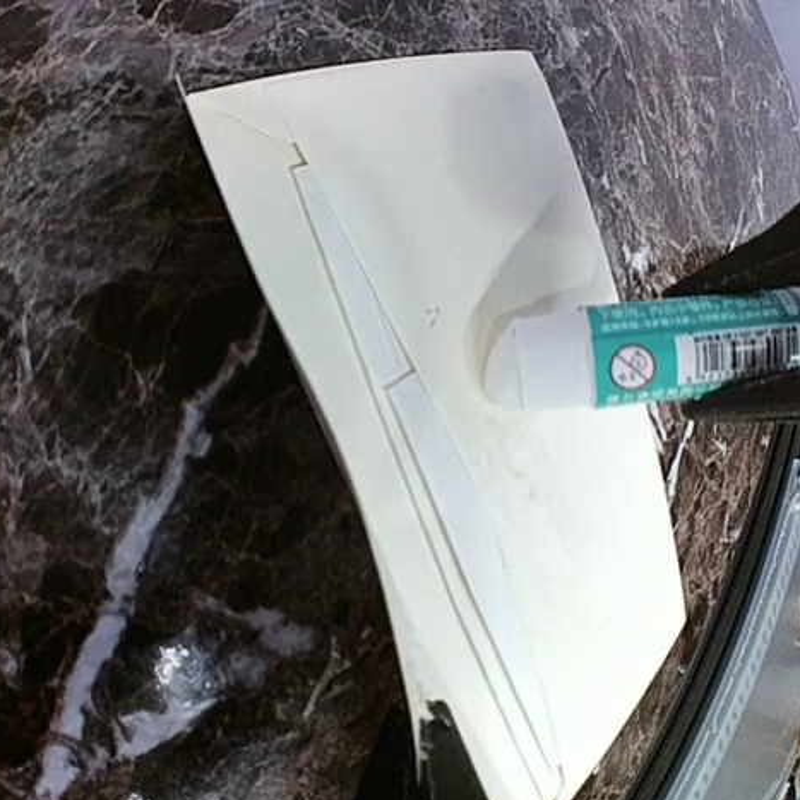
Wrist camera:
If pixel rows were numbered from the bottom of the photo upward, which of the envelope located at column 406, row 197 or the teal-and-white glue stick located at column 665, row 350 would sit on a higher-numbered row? the envelope
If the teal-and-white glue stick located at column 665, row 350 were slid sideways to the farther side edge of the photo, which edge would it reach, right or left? left
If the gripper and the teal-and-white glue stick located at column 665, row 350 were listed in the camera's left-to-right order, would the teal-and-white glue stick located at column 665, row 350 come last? yes
